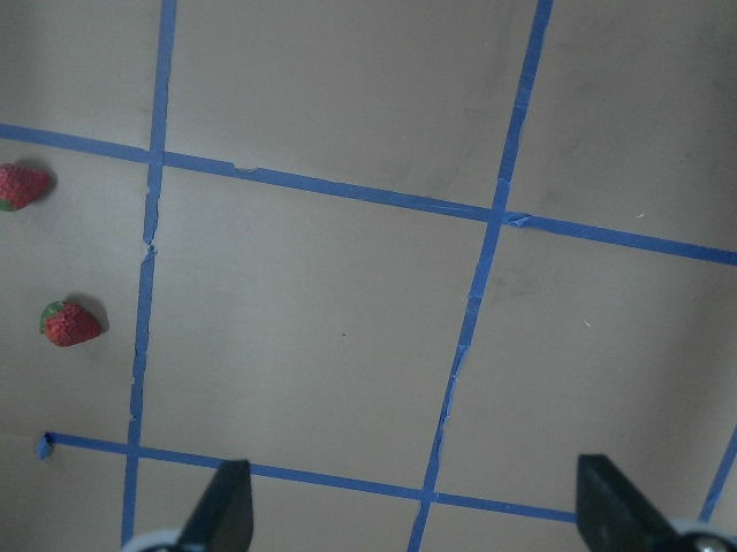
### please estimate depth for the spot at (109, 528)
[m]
Roughly 0.451 m.

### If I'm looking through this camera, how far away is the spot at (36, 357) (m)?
Roughly 0.410 m.

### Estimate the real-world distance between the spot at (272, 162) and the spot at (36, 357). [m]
Just about 0.239 m.

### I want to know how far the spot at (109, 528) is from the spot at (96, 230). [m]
roughly 0.256 m

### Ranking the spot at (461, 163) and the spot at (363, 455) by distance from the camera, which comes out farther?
Looks like the spot at (363, 455).

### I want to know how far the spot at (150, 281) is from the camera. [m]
It's about 0.394 m away.

